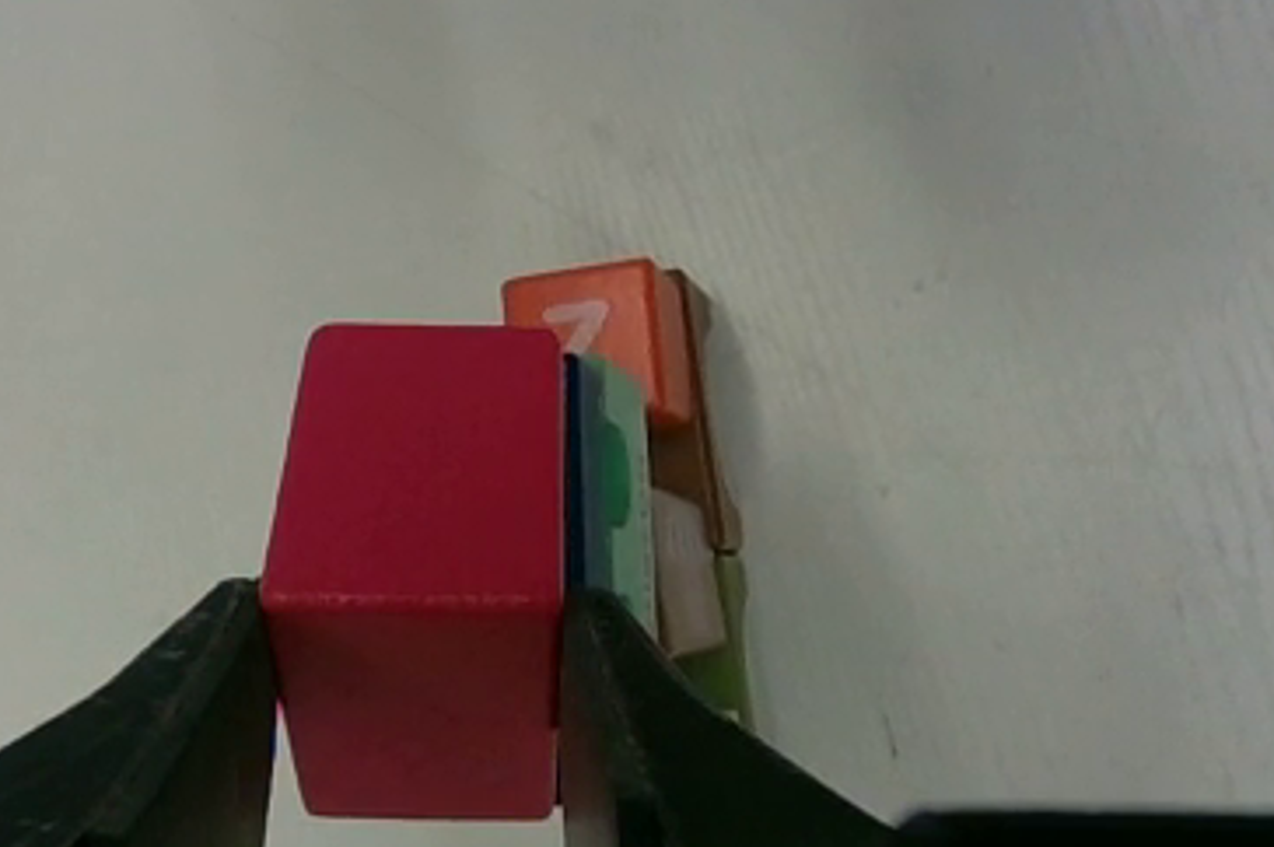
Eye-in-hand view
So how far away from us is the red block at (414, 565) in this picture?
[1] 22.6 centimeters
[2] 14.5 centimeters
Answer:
2
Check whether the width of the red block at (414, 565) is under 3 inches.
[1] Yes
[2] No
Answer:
1
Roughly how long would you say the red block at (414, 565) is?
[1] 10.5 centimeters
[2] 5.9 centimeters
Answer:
2
